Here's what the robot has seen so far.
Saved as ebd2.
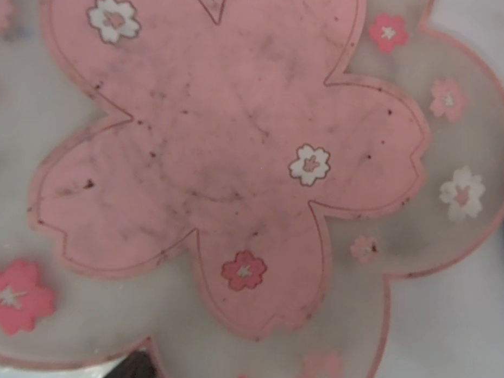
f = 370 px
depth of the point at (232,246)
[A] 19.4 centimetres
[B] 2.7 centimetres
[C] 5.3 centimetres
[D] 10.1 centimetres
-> [D] 10.1 centimetres
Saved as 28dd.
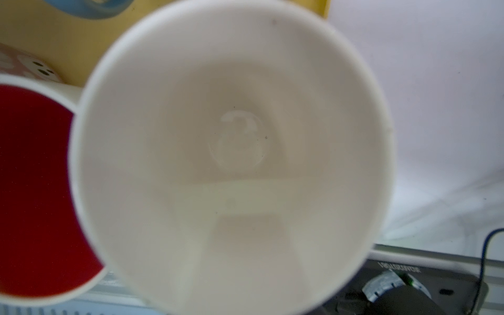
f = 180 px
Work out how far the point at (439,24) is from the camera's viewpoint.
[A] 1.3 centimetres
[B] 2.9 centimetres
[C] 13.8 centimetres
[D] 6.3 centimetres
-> [C] 13.8 centimetres
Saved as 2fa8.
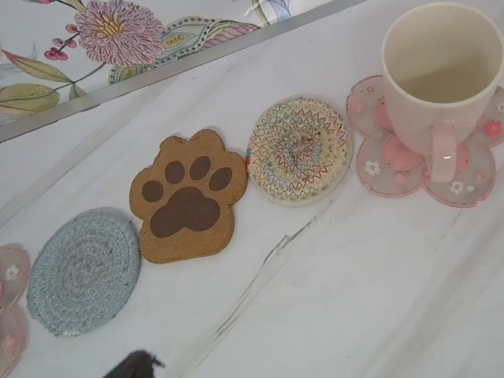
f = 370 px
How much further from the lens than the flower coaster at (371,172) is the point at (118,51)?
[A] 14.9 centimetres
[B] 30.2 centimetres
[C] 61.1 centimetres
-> [A] 14.9 centimetres
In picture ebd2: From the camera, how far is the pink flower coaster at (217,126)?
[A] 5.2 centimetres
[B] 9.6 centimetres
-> [B] 9.6 centimetres
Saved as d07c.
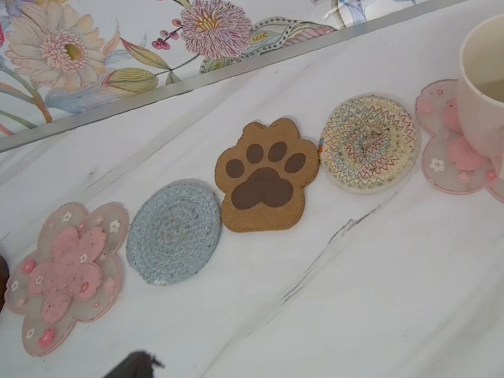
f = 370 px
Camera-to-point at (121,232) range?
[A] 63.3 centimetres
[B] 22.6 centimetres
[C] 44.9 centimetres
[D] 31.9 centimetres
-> [C] 44.9 centimetres
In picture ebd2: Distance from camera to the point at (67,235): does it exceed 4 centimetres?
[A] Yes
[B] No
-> [A] Yes
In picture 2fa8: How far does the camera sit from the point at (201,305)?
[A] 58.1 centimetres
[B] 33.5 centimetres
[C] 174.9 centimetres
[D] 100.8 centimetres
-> [B] 33.5 centimetres
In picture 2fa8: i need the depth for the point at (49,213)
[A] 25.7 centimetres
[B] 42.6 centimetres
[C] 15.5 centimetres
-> [B] 42.6 centimetres
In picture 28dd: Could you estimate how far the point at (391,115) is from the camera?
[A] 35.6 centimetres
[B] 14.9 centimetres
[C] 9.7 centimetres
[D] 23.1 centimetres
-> [B] 14.9 centimetres
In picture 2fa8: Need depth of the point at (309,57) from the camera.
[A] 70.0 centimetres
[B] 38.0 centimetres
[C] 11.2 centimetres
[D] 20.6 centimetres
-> [B] 38.0 centimetres
